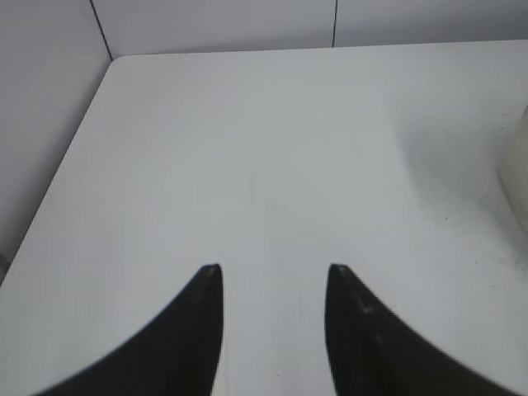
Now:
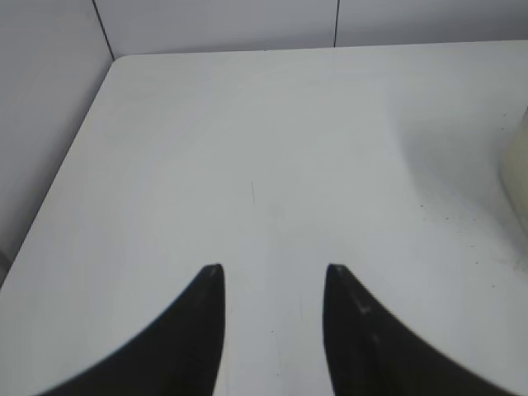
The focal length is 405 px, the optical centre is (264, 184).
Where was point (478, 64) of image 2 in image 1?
[477, 64]
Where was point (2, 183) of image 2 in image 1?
[1, 183]
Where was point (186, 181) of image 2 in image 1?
[185, 181]
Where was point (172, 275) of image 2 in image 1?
[171, 275]
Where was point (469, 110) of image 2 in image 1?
[468, 110]
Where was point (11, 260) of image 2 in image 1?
[9, 260]
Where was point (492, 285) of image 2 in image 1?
[492, 285]
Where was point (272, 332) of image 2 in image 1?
[272, 333]
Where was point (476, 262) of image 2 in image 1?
[475, 262]
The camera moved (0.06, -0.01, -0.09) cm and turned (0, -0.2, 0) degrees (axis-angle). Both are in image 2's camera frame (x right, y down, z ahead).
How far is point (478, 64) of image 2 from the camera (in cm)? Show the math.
Match in image 1: (477, 64)
Lens distortion: small
With the camera's turn undone = (477, 64) rotated by (0, 0.2, 0) degrees = (479, 64)
Shift in x = 479 - 478 = 1 px, too small to triangulate
Depth by eye ~ 63.0 cm
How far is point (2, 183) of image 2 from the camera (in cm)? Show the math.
Match in image 1: (1, 183)
Lens distortion: small
With the camera's turn undone = (1, 183) rotated by (0, 0.2, 0) degrees = (3, 183)
Shift in x = 3 - 2 = 1 px, too small to triangulate
Depth by eye ~ 45.4 cm
